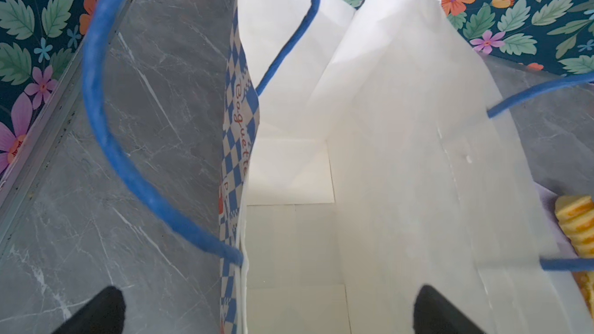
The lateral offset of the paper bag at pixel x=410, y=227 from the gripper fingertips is 0.117 meters to the right.
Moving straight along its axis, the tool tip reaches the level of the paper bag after 0.124 meters.
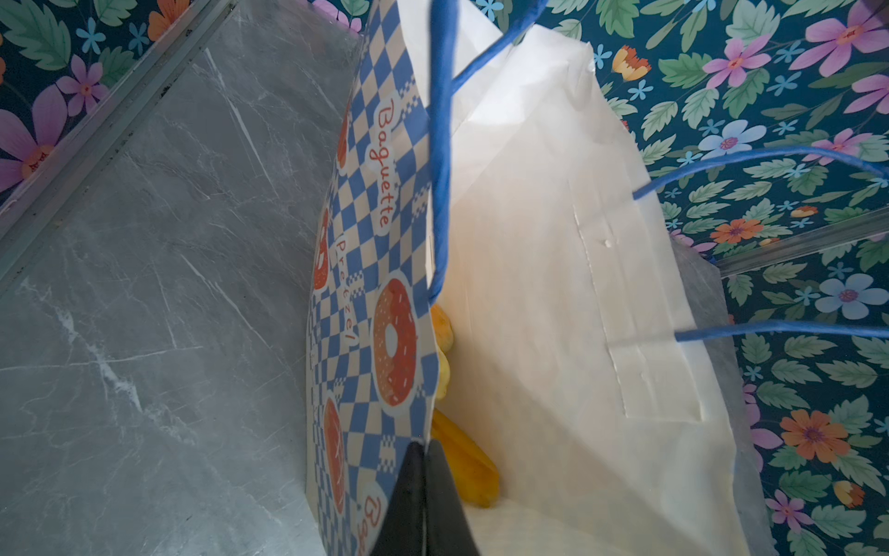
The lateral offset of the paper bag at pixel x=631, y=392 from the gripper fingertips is 0.112 meters to the right.
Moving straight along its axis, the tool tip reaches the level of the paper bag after 0.062 meters.
